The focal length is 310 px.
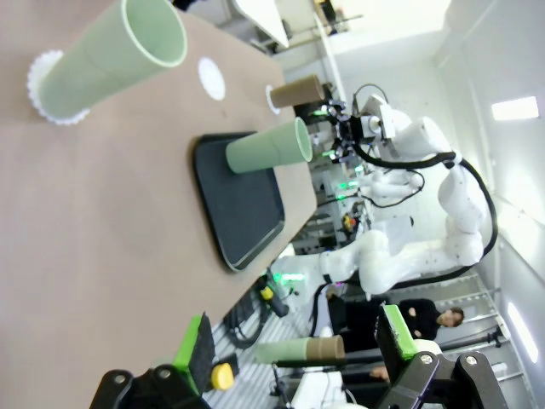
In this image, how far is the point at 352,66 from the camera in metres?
3.99

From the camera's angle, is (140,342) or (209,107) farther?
(209,107)

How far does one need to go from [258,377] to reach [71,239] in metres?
0.75

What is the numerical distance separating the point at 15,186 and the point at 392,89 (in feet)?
16.29

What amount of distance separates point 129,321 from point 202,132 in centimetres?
36.2

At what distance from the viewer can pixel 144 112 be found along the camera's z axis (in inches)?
16.55

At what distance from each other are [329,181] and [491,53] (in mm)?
2576

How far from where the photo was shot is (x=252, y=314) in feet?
2.84

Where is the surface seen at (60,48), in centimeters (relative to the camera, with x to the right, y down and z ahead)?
(-26.0, -19.7, 28.0)

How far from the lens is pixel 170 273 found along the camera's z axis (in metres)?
0.42

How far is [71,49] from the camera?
222 mm

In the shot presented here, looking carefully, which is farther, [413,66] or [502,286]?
[413,66]

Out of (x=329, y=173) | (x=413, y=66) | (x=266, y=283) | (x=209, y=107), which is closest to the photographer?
(x=209, y=107)

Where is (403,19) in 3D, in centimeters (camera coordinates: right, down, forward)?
(174.5, -252.5, 332.5)

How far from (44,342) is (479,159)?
15.251ft

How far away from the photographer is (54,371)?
0.22 metres

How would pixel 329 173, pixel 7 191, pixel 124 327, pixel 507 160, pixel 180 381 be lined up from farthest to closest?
1. pixel 507 160
2. pixel 329 173
3. pixel 124 327
4. pixel 7 191
5. pixel 180 381

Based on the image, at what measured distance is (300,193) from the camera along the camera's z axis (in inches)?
40.86

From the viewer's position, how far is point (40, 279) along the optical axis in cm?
23.7

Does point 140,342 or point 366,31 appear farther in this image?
point 366,31

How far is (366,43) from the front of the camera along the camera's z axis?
3332 mm

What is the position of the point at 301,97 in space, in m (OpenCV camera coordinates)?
(0.091, -0.339, 0.903)

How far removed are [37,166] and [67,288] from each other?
130 mm
